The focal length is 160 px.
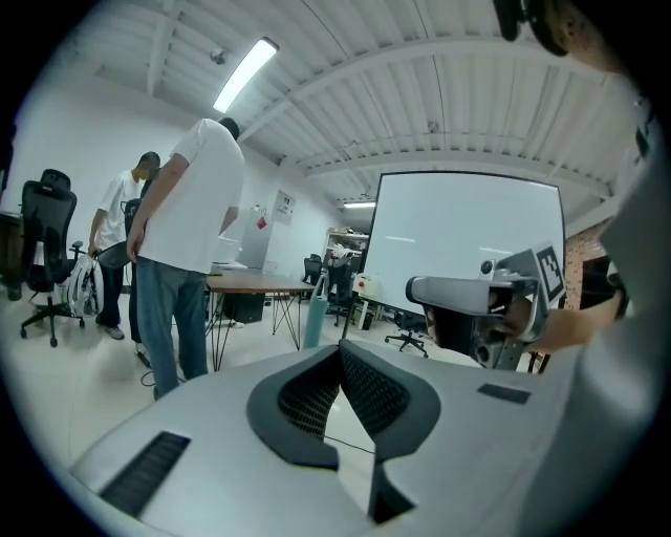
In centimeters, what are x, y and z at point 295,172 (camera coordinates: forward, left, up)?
(291.6, 86.8, 191.0)

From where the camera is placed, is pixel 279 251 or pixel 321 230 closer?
pixel 279 251

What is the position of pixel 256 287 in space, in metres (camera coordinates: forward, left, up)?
(0.950, 0.524, -0.146)

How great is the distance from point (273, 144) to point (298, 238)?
191.8 centimetres

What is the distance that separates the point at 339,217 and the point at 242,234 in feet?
10.33

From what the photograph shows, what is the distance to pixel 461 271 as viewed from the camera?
690 millimetres

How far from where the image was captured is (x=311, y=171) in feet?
9.71

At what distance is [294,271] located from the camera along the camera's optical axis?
133.78 inches

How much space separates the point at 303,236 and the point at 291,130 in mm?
2089

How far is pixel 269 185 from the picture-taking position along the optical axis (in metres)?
2.67

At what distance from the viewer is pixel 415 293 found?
0.12 m

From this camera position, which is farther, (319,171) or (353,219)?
(353,219)

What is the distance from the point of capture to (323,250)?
13.814 ft

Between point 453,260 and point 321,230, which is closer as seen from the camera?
point 453,260

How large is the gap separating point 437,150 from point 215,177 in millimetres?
2598

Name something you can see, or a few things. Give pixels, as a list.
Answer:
- teal handle (315, 314)

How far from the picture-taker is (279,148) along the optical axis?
2.40 meters

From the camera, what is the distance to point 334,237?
14.594 ft
